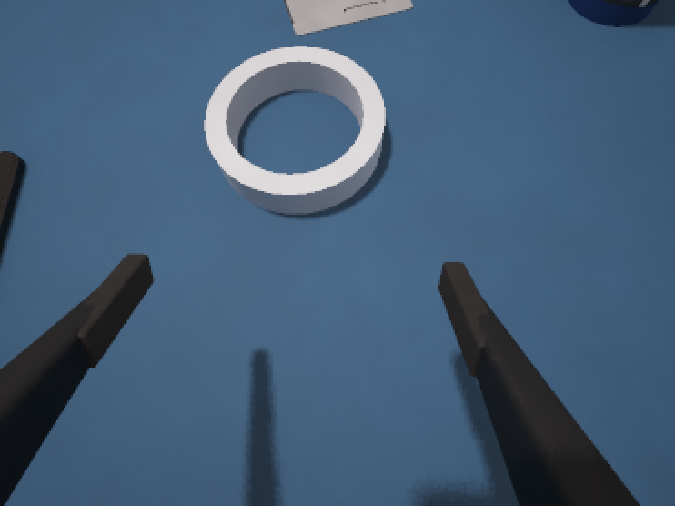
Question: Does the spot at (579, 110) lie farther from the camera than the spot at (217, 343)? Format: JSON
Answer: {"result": true}

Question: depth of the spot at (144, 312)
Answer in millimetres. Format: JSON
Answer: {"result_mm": 204}

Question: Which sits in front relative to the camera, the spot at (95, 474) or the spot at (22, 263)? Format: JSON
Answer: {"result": "spot at (95, 474)"}

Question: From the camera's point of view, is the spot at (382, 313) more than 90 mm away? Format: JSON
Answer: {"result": true}

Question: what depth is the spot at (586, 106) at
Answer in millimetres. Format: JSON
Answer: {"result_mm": 238}

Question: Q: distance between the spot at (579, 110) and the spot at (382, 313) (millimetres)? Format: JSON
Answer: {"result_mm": 176}

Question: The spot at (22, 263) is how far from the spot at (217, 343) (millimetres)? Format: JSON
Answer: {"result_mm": 119}

